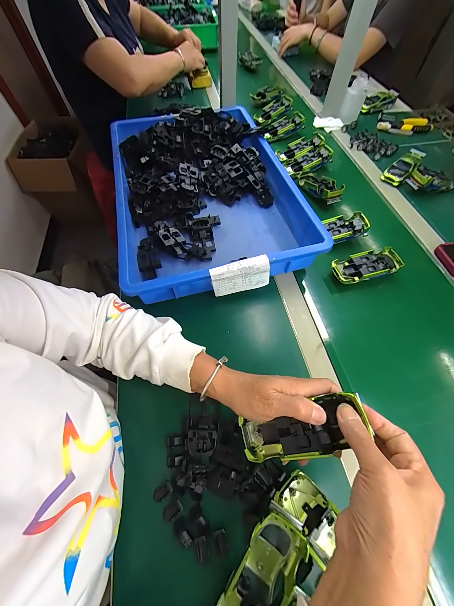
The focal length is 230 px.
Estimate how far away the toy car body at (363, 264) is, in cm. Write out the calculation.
Endpoints: (333, 274), (399, 257)
Physical size ≈ 13.6 cm
Size in the image = sqrt((399 - 333)^2 + (274 - 257)^2) = 68 px
Distance = focal length * physical size / size in the image = 230 * 13.6 / 68 = 46.0 cm
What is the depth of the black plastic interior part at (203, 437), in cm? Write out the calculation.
Endpoints: (201, 415), (201, 457)
Physical size ≈ 5.7 cm
Size in the image = 457 - 415 = 42 px
Distance = focal length * physical size / size in the image = 230 * 5.7 / 42 = 31.2 cm
